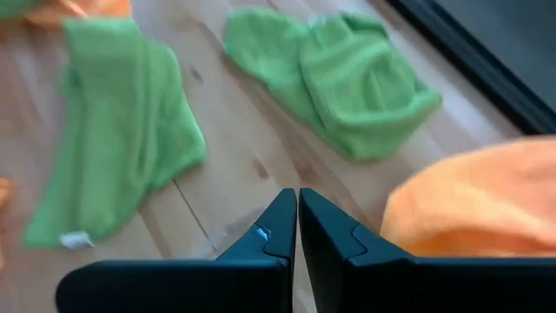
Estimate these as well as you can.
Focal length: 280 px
remaining stroke from the gripper tips to the little white tag at (76, 240)	11.7 centimeters
gripper move to the green towel at (328, 65) (L/R, U/D, F/B)	4.5 centimeters to the right / 3.9 centimeters up / 22.2 centimeters forward
remaining stroke from the gripper tips to the orange towel at (47, 16)	29.0 centimeters
the cloth at (472, 209) separation from fingertips	18.4 centimeters
required lateral move for the little white tag at (76, 240)	left
the orange towel at (47, 16) lateral side vs the fingertips	left
